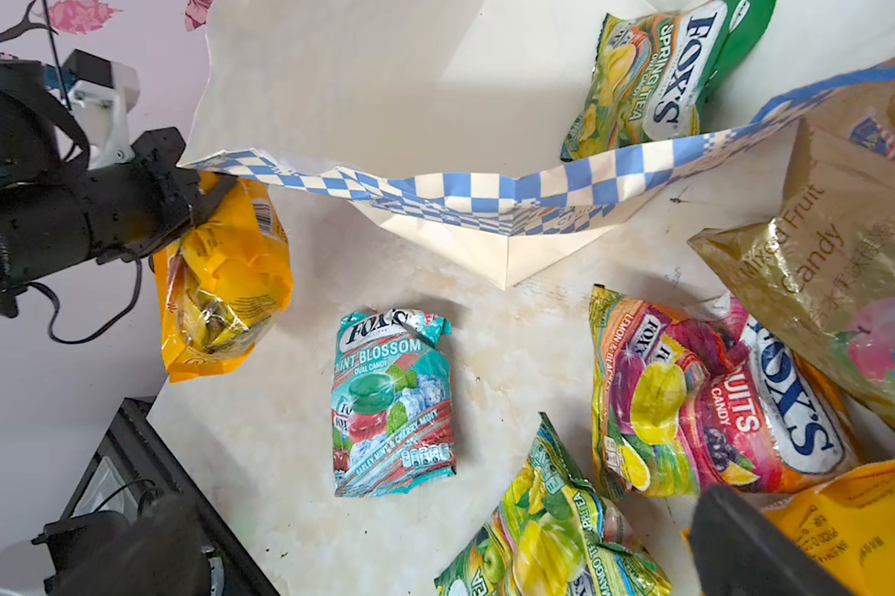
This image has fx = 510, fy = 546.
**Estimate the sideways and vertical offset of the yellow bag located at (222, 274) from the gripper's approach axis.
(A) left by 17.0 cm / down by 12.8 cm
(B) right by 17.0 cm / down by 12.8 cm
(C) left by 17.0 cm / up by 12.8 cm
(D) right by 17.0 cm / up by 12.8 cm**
(A)

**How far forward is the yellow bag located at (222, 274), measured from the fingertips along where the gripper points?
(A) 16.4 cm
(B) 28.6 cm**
(B)

